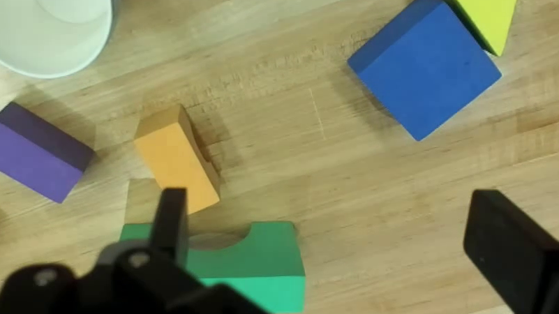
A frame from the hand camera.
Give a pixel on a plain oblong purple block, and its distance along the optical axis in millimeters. (28, 159), 367 millimetres
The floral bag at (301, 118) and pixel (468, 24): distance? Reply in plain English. I can't find the floral bag in this picture.
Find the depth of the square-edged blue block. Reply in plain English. The camera is 370 millimetres from the square-edged blue block.
